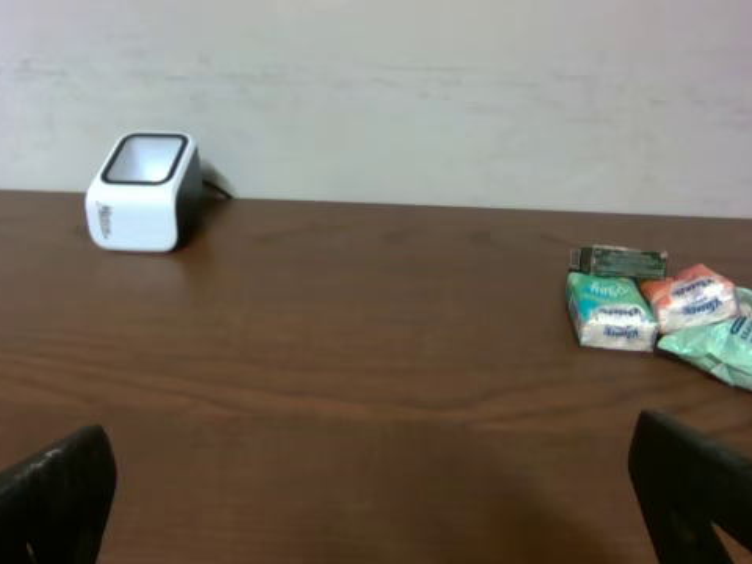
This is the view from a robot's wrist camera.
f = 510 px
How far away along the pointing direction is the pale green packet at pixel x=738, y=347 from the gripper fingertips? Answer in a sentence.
The along-axis distance from the fingertips to the pale green packet at pixel x=738, y=347 works out to 0.227 m.

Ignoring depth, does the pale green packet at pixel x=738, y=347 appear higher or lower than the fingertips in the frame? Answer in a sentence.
The pale green packet at pixel x=738, y=347 is higher in the frame.

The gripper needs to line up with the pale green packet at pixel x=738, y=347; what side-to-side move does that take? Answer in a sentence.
The side-to-side move that centers the gripper on the pale green packet at pixel x=738, y=347 is 0.260 m to the right.

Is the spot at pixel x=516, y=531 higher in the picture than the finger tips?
No.

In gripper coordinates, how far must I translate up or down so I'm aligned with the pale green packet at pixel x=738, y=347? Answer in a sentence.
The TCP, moving up or down in the gripper's frame to center on the pale green packet at pixel x=738, y=347, needs to go 0.115 m down.

